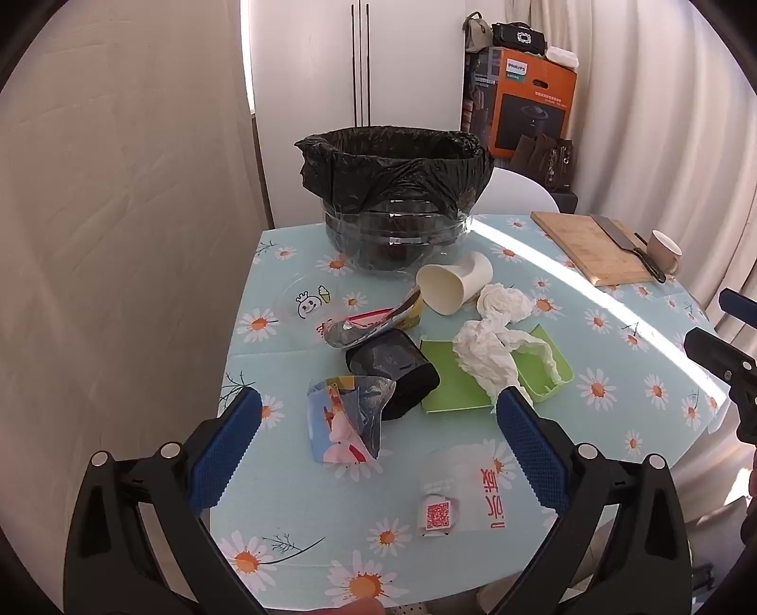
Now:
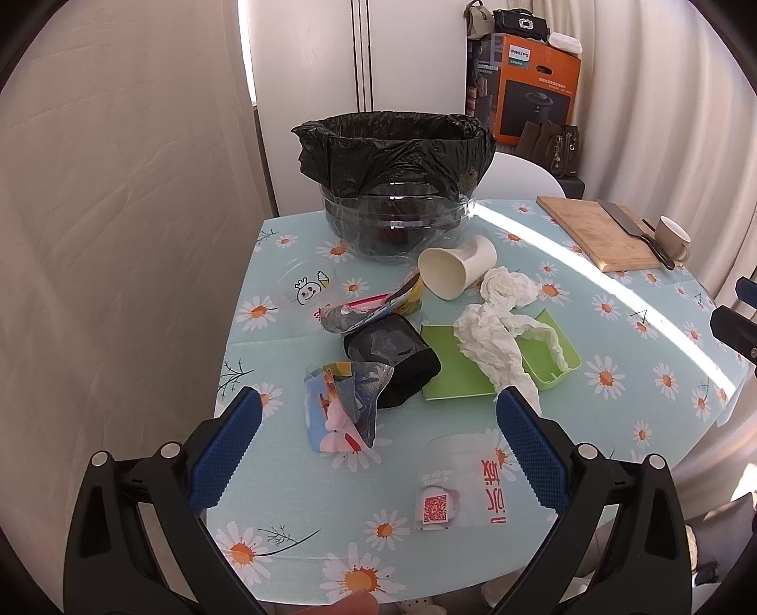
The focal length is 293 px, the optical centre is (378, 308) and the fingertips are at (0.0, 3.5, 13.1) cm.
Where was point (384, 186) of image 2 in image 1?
[385, 203]
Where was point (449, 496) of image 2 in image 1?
[451, 503]
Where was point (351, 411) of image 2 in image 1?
[355, 424]
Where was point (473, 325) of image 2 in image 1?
[471, 341]
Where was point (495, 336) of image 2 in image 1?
[492, 351]
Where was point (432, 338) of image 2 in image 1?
[432, 353]
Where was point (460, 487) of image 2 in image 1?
[460, 495]
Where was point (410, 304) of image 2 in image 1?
[410, 319]
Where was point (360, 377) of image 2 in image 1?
[363, 390]
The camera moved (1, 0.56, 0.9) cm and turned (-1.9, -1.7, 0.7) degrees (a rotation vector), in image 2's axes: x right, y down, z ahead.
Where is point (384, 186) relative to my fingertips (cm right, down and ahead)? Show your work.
Same point in image 1: (385, 203)
Lens distortion: too large to triangulate
Depth by eye: about 31.0 cm
Right of the camera: about 0.7 cm
Down from the camera: about -13.8 cm
From the fingertips = (right, down, depth) - fingertips = (0.7, -13.8, 31.0) - (0.0, 3.5, 13.1) = (0.7, -17.3, 17.9) cm
Between the fingers? no
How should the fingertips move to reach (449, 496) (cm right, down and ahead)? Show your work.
Same point in image 1: (451, 503)
Lens distortion: too large to triangulate
Depth by eye: about 15.9 cm
Right of the camera: about 4.7 cm
Down from the camera: about 12.3 cm
From the fingertips = (right, down, depth) - fingertips = (4.7, 12.3, 15.9) - (0.0, 3.5, 13.1) = (4.7, 8.8, 2.8) cm
Between the fingers? no
